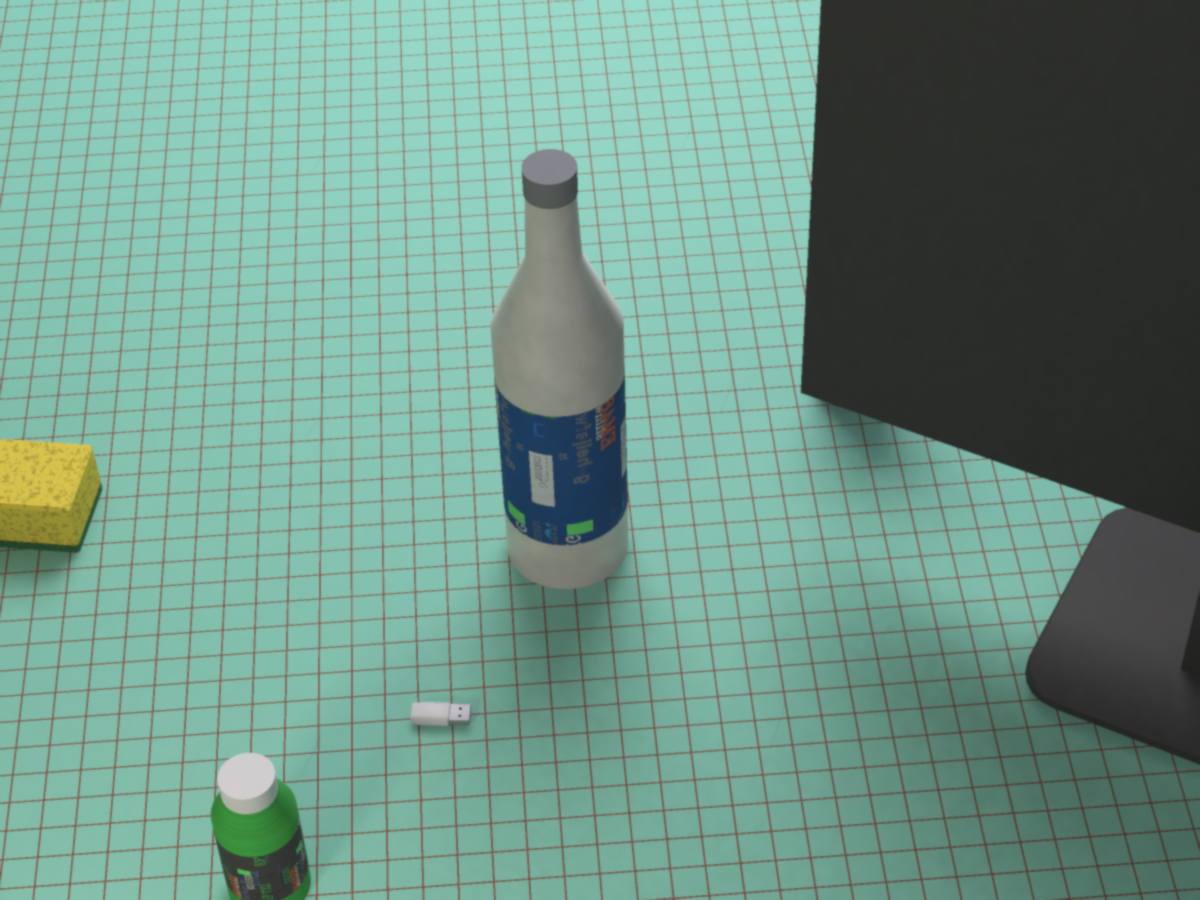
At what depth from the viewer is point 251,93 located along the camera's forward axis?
182.1 cm

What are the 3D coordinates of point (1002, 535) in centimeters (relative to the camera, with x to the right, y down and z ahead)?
(25.1, 5.3, 149.1)

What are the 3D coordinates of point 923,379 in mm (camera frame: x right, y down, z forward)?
(187, -41, 1385)

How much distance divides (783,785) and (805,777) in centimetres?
1.4

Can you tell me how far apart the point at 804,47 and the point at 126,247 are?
0.541m

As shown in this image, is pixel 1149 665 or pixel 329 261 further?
pixel 329 261

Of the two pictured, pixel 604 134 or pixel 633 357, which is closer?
pixel 633 357

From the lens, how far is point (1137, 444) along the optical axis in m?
1.336

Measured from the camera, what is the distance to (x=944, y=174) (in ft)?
4.185

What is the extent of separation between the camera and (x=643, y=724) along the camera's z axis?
1395 mm

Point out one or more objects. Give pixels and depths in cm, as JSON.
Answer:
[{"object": "USB stick", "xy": [440, 714], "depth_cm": 139.4}]

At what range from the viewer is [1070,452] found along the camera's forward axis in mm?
1366

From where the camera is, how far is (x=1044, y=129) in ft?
4.014

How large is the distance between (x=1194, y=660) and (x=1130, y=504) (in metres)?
0.102

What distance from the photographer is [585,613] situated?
1454mm

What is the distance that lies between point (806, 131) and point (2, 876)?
2.654ft

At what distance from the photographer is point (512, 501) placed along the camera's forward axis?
143.5 centimetres

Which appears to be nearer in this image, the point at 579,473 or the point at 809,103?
the point at 579,473
